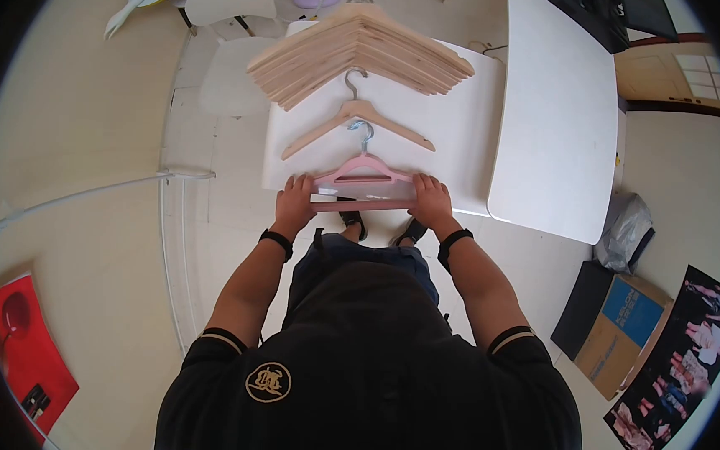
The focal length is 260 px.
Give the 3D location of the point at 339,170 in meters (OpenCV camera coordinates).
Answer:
(-0.047, -0.128, 0.597)

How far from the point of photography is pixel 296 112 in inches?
23.48

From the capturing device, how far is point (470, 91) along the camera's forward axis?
1.981 feet

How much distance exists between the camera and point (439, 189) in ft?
1.90

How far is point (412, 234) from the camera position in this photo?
1276 millimetres

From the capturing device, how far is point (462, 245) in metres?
0.45

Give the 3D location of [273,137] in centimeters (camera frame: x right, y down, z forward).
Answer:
(-22.8, -22.9, 62.0)

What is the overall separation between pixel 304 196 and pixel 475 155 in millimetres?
483

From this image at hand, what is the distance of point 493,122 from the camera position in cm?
65.9

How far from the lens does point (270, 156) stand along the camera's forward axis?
0.63m

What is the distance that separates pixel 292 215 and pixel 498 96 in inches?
27.42

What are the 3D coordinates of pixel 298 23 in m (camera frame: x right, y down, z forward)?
(-0.183, -0.581, 0.559)

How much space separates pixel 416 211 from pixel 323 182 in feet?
0.77

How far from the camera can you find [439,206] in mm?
550

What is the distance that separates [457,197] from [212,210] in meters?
1.27

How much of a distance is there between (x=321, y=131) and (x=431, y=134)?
28.3cm

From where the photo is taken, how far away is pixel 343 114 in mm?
566
